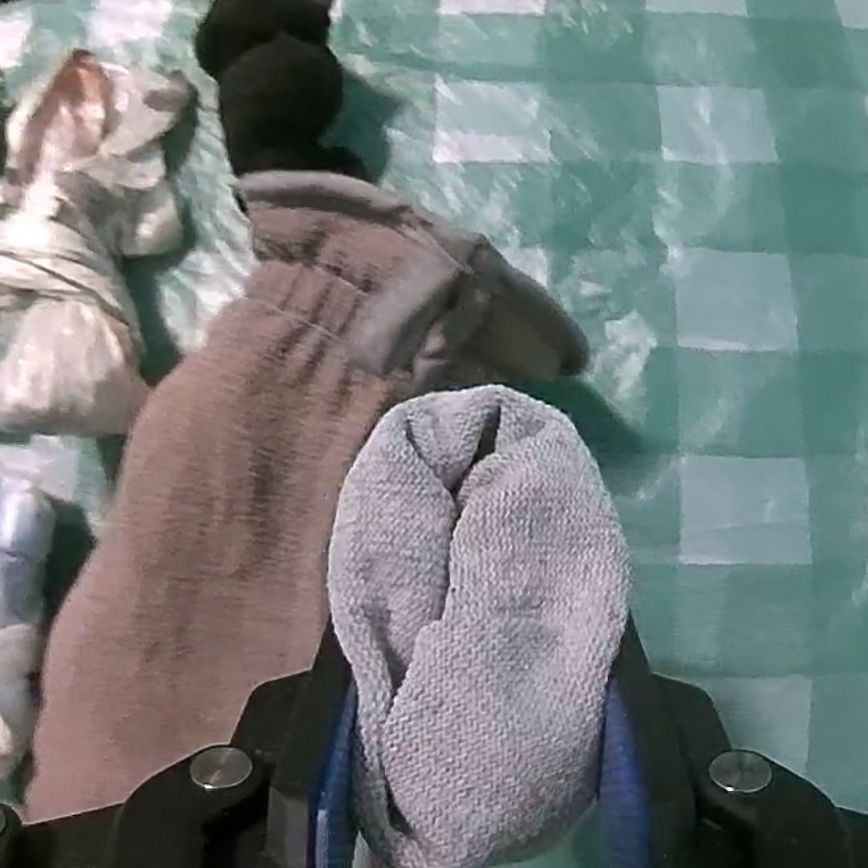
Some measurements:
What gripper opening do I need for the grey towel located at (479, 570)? 37 mm
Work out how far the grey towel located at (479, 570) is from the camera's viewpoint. Looks like 105 mm.
